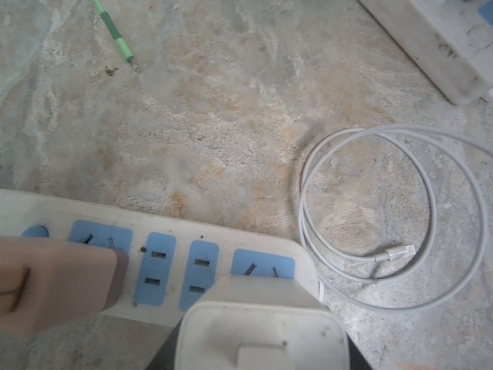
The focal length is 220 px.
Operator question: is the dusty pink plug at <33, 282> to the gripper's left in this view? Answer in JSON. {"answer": true}
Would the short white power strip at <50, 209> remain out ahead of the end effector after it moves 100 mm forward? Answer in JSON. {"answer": false}
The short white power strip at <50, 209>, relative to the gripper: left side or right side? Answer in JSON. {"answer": "left"}
